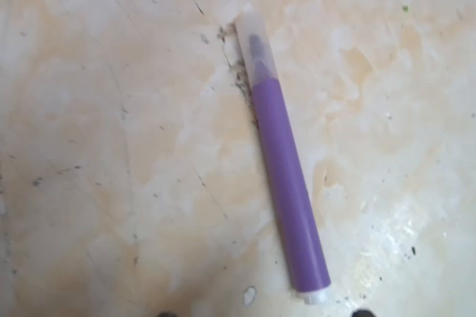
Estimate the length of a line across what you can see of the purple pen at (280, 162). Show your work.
Real size ≈ 14.0 cm
Edges: (242, 12), (316, 303)
Size in the image = √((316 - 242)² + (303 - 12)²) = 300 px
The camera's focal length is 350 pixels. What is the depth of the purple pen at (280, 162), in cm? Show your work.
Depth = focal length · real size / size in the image = 350 · 14.0 / 300 = 16.3 cm
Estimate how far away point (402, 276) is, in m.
0.17
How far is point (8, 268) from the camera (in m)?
0.14
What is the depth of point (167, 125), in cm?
16.9
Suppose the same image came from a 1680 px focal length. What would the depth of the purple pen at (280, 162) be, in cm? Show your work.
Depth = focal length · real size / size in the image = 1680 · 14.0 / 300 = 78.4 cm
